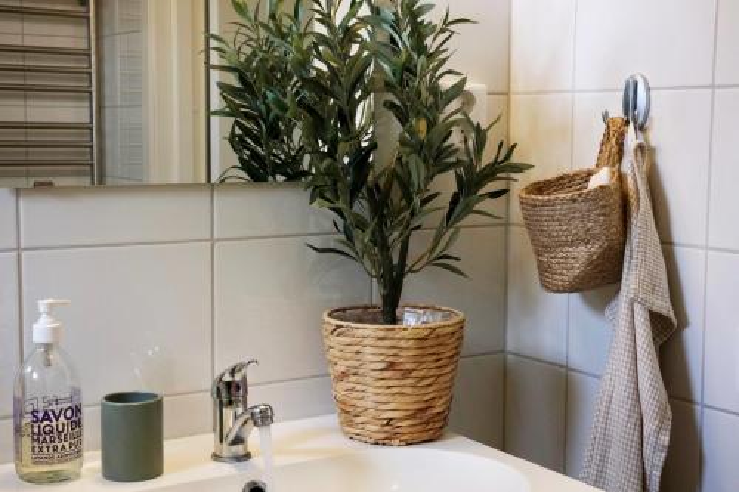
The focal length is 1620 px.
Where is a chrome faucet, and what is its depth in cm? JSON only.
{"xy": [235, 414], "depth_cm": 207.2}
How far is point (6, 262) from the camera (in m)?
2.008
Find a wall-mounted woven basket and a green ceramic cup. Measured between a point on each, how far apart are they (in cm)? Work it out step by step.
Wall-mounted woven basket: pixel (580, 222), depth: about 210.3 cm
Green ceramic cup: pixel (132, 436), depth: about 196.0 cm
Gap in the image plane: about 61.9 cm
Depth gap = 210.3 - 196.0 = 14.3 cm
Total distance = sqrt(gap in the image plane^2 + depth gap^2) = sqrt(61.9^2 + 14.3^2) = 63.5 cm
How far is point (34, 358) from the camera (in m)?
1.973
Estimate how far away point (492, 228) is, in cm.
240.7
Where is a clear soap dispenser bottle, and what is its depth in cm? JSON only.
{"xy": [48, 408], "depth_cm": 194.8}
